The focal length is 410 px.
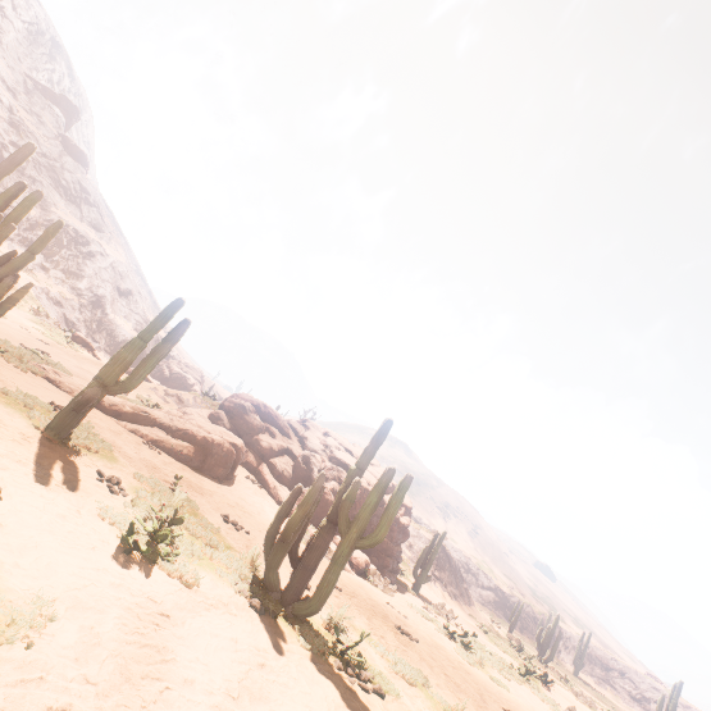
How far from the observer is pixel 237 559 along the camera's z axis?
312 inches

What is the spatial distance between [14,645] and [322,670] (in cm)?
425

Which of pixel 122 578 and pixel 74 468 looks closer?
pixel 122 578

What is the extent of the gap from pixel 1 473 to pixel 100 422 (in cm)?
671

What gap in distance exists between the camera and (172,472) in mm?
11501

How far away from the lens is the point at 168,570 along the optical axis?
566 centimetres

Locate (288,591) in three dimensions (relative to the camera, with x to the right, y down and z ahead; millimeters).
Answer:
(-1191, 4168, 7370)

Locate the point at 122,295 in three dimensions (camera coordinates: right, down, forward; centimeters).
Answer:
(-2659, -690, 4616)

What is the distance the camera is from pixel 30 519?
15.4 ft

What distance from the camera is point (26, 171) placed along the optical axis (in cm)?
3998

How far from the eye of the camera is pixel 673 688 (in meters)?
35.2

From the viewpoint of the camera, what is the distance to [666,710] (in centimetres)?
3469

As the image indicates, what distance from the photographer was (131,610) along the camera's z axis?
429 cm

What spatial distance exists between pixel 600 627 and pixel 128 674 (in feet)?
330

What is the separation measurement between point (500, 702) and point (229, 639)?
9.38 metres

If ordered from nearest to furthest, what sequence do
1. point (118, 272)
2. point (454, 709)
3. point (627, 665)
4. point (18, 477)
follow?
point (18, 477) → point (454, 709) → point (118, 272) → point (627, 665)

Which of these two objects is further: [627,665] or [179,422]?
[627,665]

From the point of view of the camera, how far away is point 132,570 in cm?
510

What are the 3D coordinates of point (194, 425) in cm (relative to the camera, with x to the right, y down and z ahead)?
(-592, 256, 1499)

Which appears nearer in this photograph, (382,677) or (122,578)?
(122,578)

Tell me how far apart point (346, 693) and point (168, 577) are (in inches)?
115

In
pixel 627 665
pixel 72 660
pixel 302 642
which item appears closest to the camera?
pixel 72 660

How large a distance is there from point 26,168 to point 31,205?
127ft
